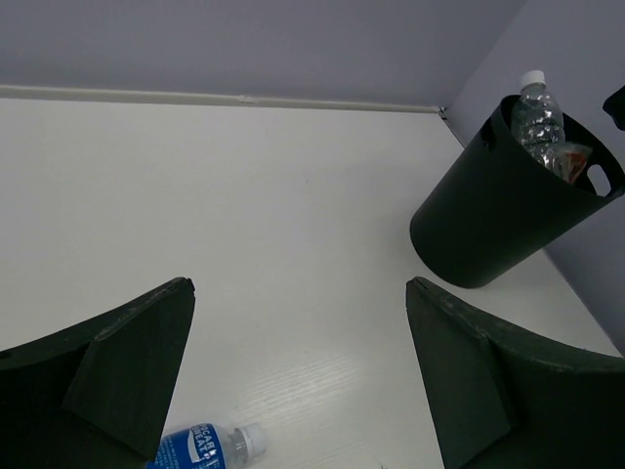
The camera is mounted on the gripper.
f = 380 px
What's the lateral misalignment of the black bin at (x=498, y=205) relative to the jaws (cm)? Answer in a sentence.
The lateral shift required before the jaws line up with the black bin at (x=498, y=205) is 25 centimetres right.
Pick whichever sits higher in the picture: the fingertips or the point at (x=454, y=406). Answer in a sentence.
The fingertips are higher in the picture.
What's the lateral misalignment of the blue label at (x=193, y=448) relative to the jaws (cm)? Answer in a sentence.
The lateral shift required before the jaws line up with the blue label at (x=193, y=448) is 10 centimetres left.
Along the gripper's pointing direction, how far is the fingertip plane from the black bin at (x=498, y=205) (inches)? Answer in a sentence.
Counting only the direction the gripper points, the black bin at (x=498, y=205) is ahead of the jaw tips by 11 inches.
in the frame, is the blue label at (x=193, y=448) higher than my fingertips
No.
